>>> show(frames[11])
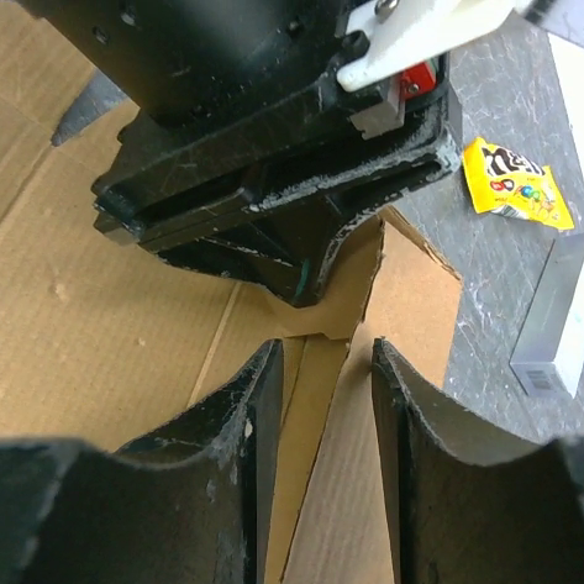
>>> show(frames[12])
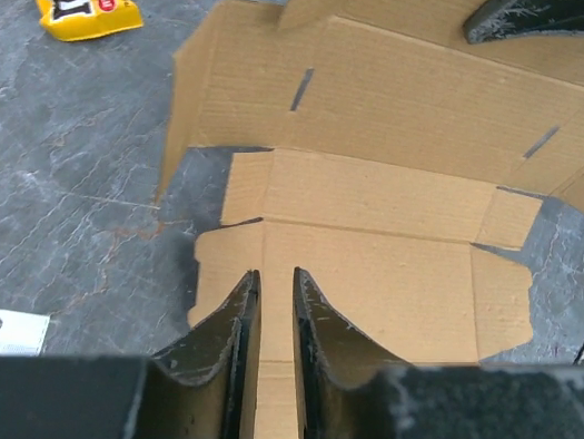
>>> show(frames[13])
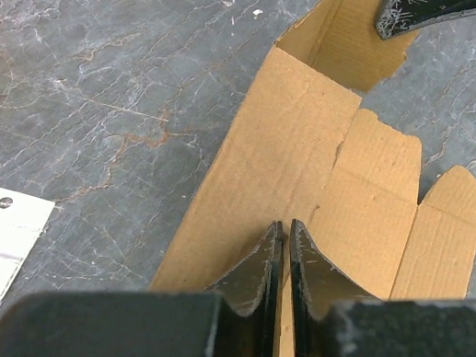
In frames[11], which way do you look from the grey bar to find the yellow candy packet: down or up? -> up
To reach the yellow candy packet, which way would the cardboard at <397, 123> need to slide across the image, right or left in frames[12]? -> left
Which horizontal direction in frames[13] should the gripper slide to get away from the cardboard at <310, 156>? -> left
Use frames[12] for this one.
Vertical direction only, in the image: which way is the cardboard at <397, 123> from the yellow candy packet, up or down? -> down
